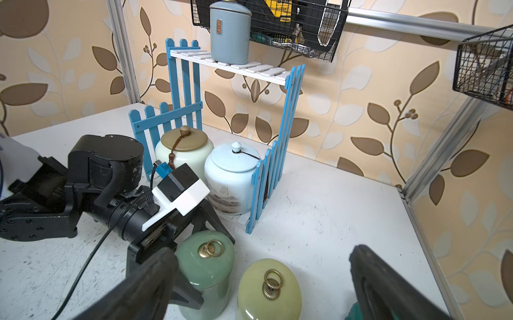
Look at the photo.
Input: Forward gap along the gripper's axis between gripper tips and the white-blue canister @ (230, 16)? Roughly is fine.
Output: Approximately 33 centimetres
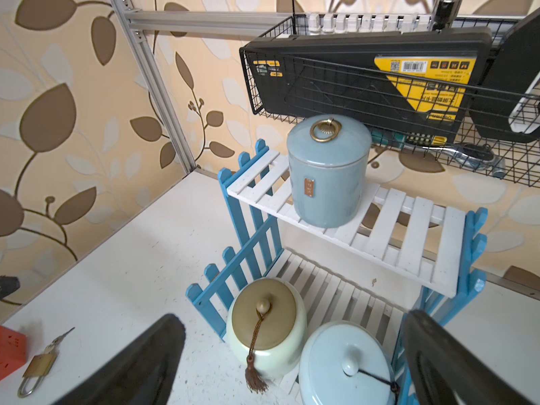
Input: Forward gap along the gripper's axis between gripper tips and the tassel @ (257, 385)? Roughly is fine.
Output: Approximately 12 centimetres
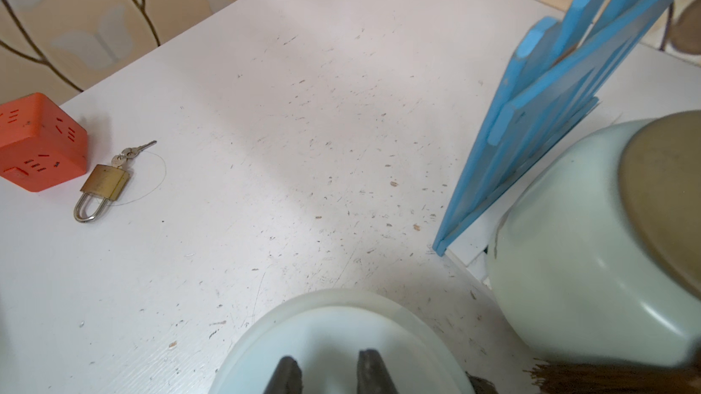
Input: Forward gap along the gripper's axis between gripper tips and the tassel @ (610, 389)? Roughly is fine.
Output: Approximately 2 centimetres
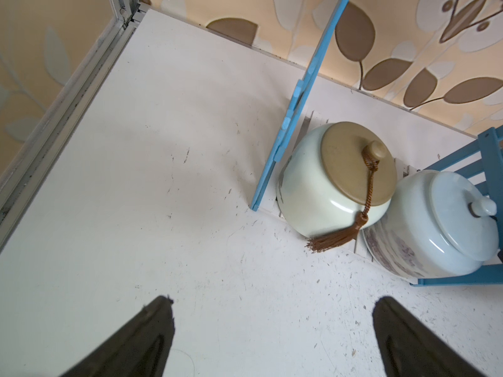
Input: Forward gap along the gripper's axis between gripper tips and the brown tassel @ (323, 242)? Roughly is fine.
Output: Approximately 13 centimetres
